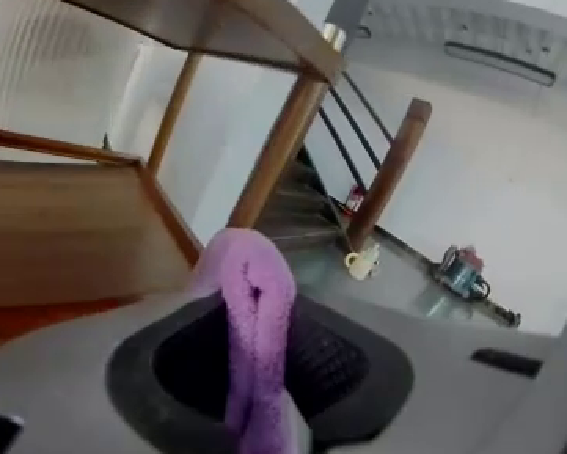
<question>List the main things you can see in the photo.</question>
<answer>A purple cloth in a black gripper, a wooden piece of furniture, a staircase with a railing, a pale yellow watering can or jug, a fire extinguisher and a machine on the floor.</answer>
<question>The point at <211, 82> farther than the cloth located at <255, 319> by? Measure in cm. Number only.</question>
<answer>43.1</answer>
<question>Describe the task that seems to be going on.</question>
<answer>The gripper seems to be holding or moving a purple cloth, perhaps to wipe something.</answer>
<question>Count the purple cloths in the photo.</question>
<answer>One</answer>
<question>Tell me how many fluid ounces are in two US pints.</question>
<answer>32 fluid ounces</answer>
